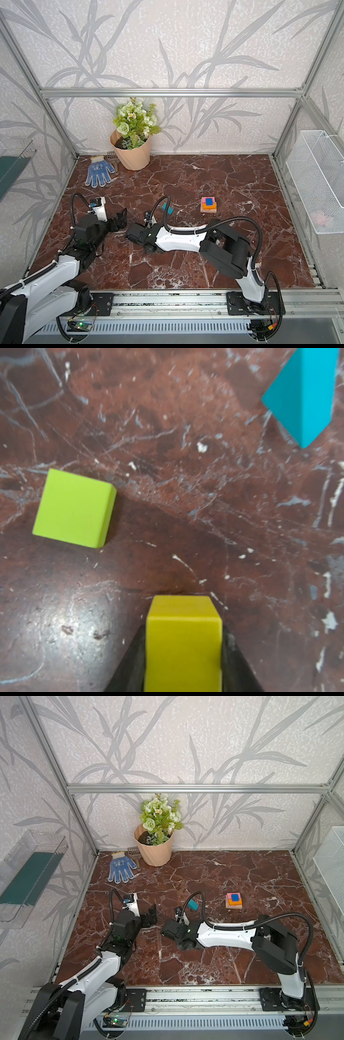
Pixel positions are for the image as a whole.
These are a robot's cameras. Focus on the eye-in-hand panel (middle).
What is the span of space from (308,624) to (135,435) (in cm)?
14.9

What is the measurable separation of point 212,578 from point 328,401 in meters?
0.121

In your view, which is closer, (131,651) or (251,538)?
(131,651)

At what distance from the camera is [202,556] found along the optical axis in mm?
116

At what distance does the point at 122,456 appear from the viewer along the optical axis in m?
0.116

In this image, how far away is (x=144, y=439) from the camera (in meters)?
0.118

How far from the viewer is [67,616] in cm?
10.9

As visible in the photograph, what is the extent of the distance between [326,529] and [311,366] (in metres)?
0.086

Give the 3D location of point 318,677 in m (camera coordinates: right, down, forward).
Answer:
(0.089, 0.090, 0.117)

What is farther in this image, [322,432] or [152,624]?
[322,432]

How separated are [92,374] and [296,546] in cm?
15.5

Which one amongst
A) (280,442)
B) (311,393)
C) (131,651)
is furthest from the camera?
(280,442)

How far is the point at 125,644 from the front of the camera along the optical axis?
110 millimetres

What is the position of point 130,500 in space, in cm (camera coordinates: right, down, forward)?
(-2.4, -1.0, 11.5)

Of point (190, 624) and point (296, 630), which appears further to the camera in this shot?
point (296, 630)

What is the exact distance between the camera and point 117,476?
0.115 metres

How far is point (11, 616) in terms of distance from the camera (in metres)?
0.107

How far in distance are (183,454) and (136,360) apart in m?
0.059

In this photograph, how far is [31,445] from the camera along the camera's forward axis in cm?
11.3

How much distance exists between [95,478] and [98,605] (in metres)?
0.066

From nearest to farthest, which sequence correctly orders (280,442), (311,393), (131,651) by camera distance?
(131,651)
(311,393)
(280,442)

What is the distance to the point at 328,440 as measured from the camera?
0.415 feet

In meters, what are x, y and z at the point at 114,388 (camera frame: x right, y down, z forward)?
(-0.033, -0.072, 0.118)
